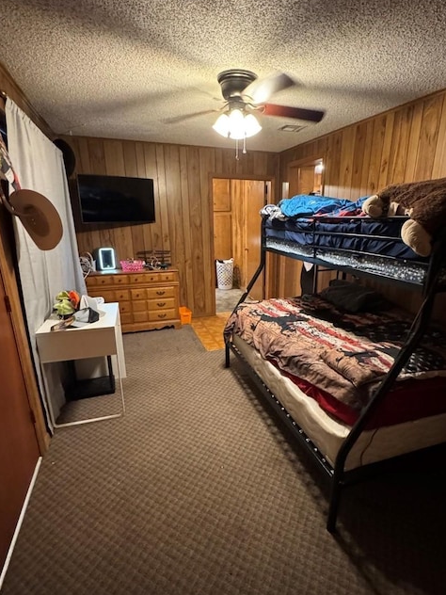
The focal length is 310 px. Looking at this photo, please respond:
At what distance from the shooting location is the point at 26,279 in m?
2.10

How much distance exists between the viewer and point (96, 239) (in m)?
4.32

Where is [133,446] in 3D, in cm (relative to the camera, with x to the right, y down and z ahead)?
(-60, 103, 213)

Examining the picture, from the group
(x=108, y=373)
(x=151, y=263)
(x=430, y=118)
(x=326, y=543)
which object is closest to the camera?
(x=326, y=543)

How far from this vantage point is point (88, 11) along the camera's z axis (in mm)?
1578

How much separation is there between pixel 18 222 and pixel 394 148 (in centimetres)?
301

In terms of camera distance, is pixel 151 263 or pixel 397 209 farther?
pixel 151 263

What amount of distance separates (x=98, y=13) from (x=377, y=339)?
236 cm

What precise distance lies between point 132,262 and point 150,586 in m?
3.58

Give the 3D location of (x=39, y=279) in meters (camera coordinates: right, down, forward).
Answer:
(-1.30, -0.12, 2.37)

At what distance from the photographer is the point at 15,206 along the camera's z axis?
1.89 meters

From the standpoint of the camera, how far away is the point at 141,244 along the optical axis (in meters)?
4.48

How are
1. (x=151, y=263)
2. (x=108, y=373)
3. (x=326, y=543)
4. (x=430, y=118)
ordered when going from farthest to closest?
(x=151, y=263) > (x=108, y=373) > (x=430, y=118) > (x=326, y=543)

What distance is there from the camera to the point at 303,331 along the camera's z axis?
2221 millimetres

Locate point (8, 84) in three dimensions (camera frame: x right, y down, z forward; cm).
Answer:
(-146, -147, 236)

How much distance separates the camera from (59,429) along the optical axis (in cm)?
233

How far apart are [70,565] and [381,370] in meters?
1.70

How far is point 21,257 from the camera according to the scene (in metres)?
2.03

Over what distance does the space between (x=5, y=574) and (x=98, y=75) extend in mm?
2888

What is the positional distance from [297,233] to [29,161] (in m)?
2.03

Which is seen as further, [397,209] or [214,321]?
[214,321]

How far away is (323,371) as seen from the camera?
1.61 metres

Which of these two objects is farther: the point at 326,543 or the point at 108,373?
the point at 108,373
